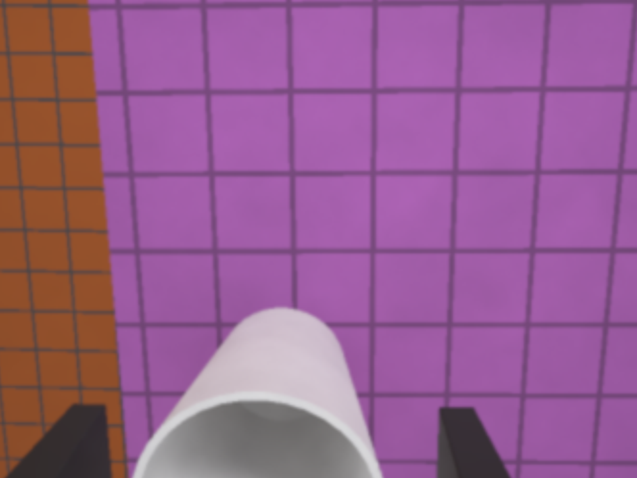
Query: How far back from the lens is the cup near (263, 457)?
(1) 6.3 in
(2) 3.2 in
(3) 12.4 in
Result: 3
Query: The spot at (135, 91) from the cup near (263, 457), distance?
(1) 3.8 in
(2) 7.3 in
(3) 14.0 in
Result: 2
Query: Camera-to-spot at (520, 300) range?
(1) 1.7 in
(2) 12.7 in
(3) 6.5 in
(4) 3.3 in
Result: 2
